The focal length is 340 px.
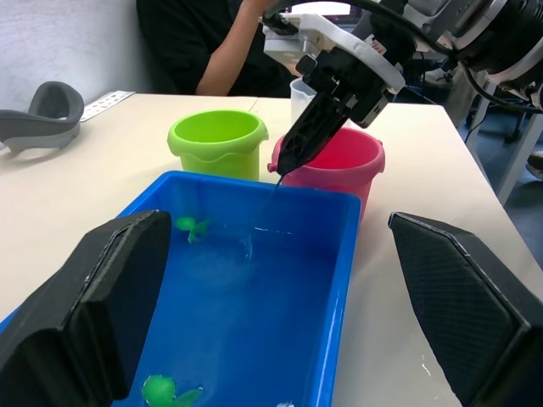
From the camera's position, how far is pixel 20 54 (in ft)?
2.145

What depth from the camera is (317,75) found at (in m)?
0.236

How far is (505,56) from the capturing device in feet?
0.848

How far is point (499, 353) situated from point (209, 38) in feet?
3.139

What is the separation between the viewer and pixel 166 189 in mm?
332

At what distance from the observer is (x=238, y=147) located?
367mm

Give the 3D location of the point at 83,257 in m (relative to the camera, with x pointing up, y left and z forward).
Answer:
(-0.011, 0.037, 0.065)

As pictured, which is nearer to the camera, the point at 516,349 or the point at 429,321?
the point at 516,349

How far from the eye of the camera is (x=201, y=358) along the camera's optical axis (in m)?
0.241

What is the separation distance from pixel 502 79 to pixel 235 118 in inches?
11.52

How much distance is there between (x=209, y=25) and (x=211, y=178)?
0.696 meters

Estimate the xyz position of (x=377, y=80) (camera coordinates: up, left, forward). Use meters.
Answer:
(0.083, -0.073, 0.223)

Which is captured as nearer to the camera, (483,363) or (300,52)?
(483,363)

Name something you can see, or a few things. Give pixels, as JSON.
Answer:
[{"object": "tub", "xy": [335, 255]}]

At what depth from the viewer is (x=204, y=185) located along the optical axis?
1.088 ft

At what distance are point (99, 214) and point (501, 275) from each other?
42.8 cm

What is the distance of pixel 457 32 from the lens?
0.252 meters

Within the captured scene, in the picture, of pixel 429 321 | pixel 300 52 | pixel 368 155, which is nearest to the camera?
pixel 429 321
